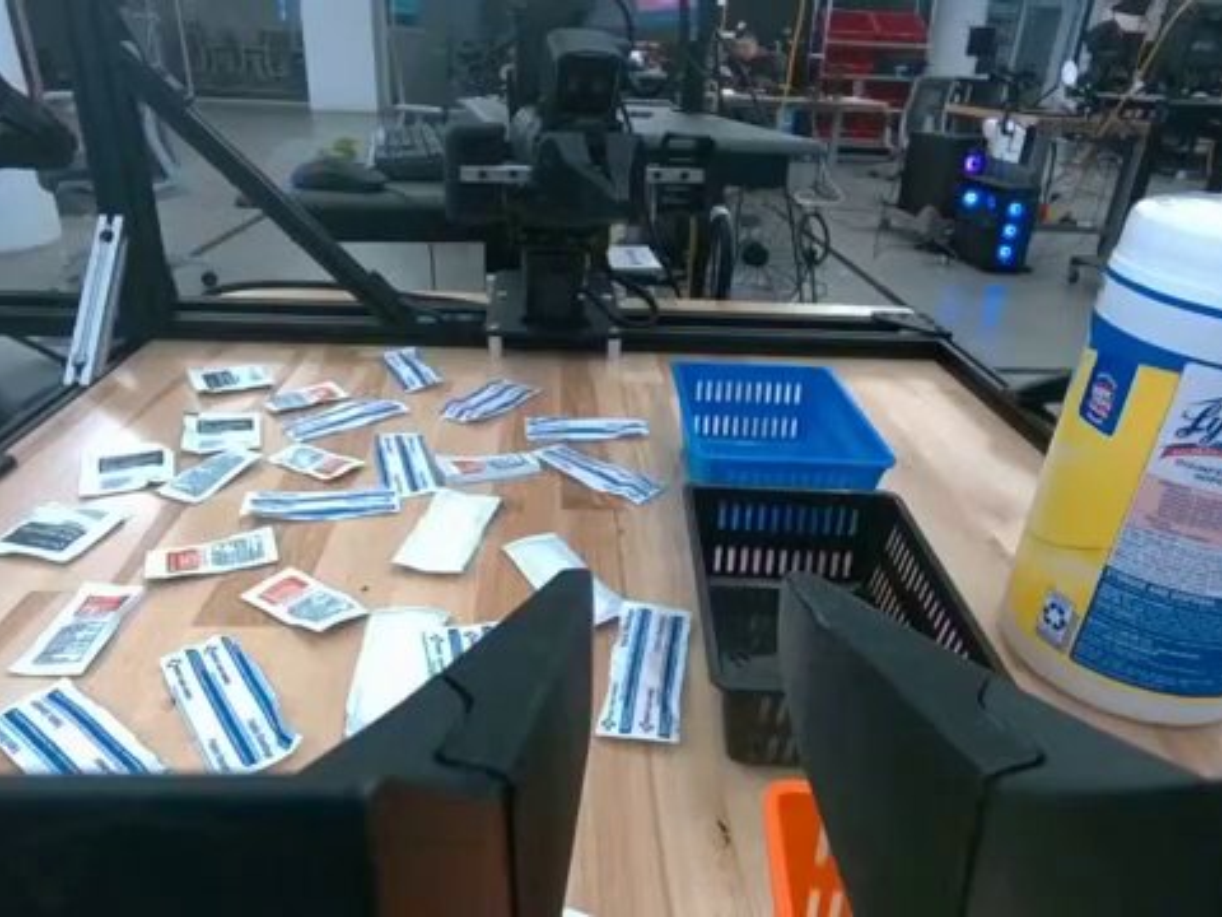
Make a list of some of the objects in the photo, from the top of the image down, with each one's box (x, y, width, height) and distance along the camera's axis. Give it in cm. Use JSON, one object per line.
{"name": "black computer tower", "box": [896, 130, 89, 87], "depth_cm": 410.0}
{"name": "black computer tower", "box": [952, 176, 87, 97], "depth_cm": 399.5}
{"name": "blue striped packet", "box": [382, 346, 61, 46], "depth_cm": 68.8}
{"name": "blue plastic basket", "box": [672, 362, 224, 130], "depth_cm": 58.7}
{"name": "blue striped packet", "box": [443, 380, 97, 43], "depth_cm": 64.5}
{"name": "blue striped packet", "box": [283, 397, 127, 46], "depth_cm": 60.0}
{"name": "blue striped packet", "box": [524, 418, 125, 25], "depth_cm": 59.7}
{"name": "blue striped packet", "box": [377, 433, 63, 64], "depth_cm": 53.3}
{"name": "blue striped packet", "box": [535, 446, 129, 58], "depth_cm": 54.1}
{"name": "black plastic basket", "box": [685, 484, 318, 283], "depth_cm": 43.2}
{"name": "blue striped packet", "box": [242, 489, 158, 33], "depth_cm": 48.9}
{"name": "white red packet", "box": [145, 527, 132, 54], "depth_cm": 44.3}
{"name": "white red packet", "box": [242, 568, 127, 64], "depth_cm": 40.7}
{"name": "white red packet", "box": [8, 583, 137, 95], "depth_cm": 37.5}
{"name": "blue striped packet", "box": [596, 601, 94, 143], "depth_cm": 38.5}
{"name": "blue striped packet", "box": [160, 634, 143, 140], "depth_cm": 33.5}
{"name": "orange plastic basket", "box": [764, 779, 89, 138], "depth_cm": 23.7}

